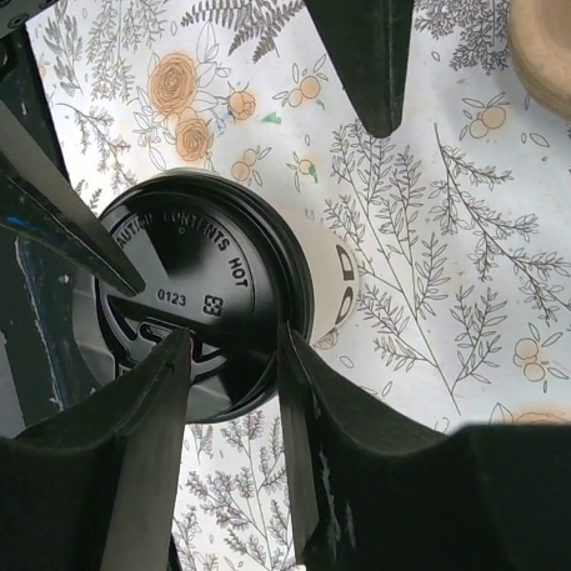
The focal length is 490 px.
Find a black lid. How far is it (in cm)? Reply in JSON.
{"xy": [216, 255], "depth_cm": 15.7}
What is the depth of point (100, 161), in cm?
35.6
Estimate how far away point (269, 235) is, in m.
0.15
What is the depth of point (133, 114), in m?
0.34
